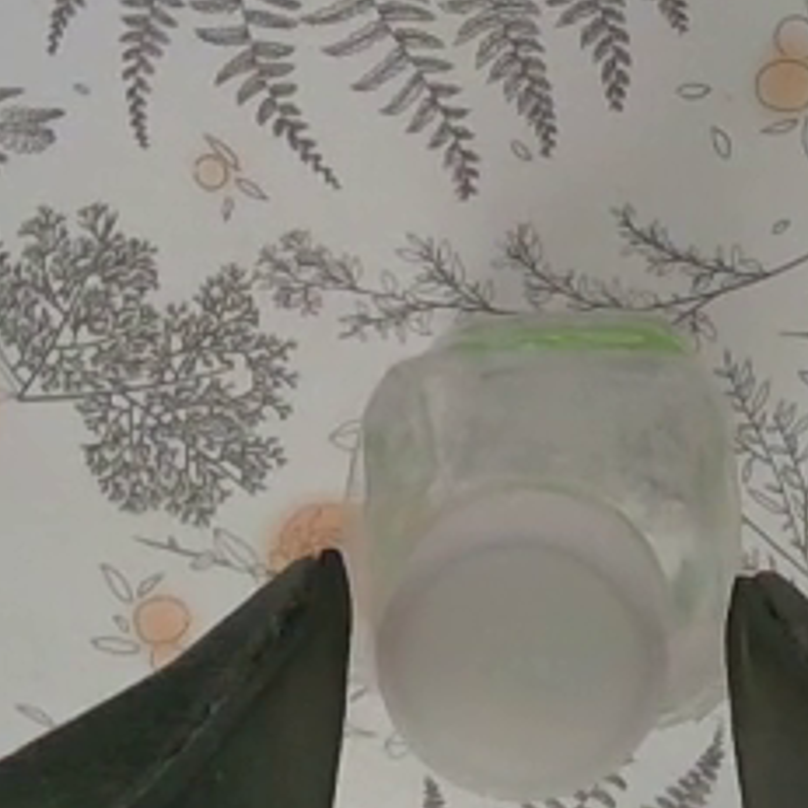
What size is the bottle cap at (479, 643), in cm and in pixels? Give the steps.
Physical span ~ 3.0 cm
Edge pixels: (376, 643), (666, 643)
Span in the image = 666 - 376 = 290 px
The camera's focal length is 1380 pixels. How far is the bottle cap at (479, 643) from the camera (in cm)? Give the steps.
Distance = focal length * physical span / span in the image = 1380 * 3.0 / 290 = 14.3 cm
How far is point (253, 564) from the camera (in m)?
0.312
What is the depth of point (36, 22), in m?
0.298
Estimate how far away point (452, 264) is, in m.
0.301
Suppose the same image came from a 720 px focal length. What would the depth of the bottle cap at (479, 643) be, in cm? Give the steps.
Distance = focal length * physical span / span in the image = 720 * 3.0 / 290 = 7.4 cm
